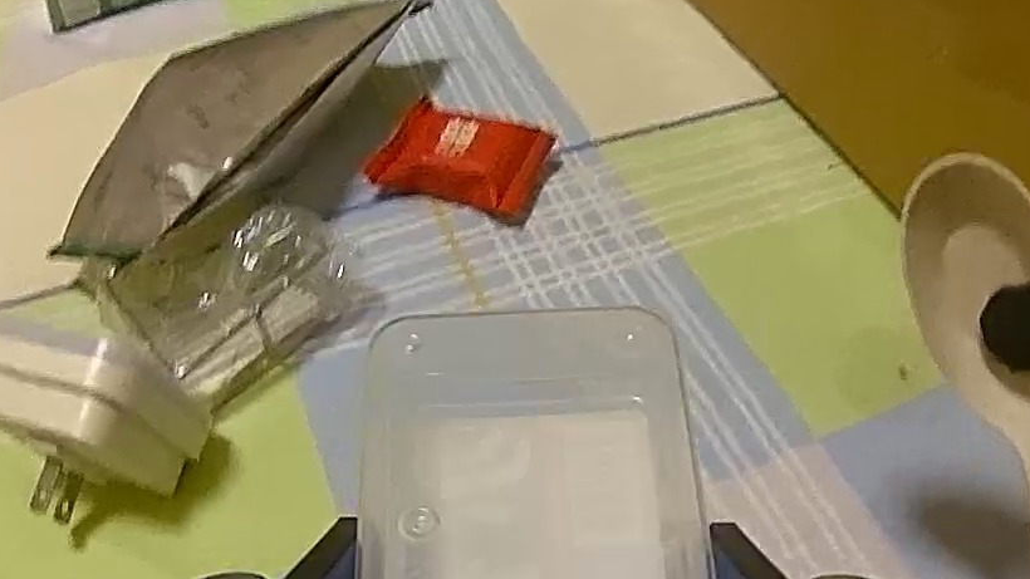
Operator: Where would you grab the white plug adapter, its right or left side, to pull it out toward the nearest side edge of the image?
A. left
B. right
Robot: A
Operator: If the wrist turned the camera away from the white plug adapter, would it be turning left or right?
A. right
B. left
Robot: A
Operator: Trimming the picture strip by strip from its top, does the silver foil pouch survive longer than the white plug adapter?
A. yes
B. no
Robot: B
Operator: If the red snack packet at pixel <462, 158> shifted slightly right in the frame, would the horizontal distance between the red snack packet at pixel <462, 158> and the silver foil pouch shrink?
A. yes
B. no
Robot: B
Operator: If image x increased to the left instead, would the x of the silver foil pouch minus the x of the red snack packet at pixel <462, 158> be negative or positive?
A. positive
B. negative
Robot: A
